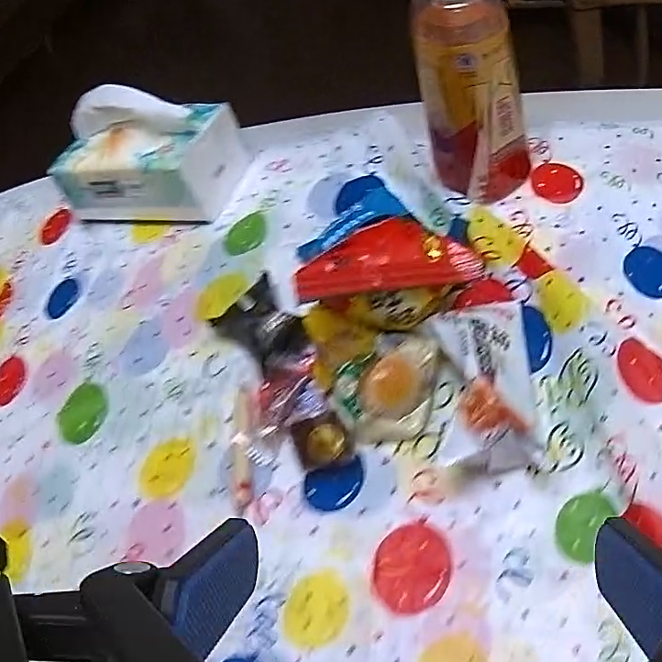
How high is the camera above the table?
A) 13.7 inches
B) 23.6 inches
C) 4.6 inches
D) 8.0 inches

A

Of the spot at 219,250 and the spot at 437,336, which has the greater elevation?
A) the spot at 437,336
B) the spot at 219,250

A

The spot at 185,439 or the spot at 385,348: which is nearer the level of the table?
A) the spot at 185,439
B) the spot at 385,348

A

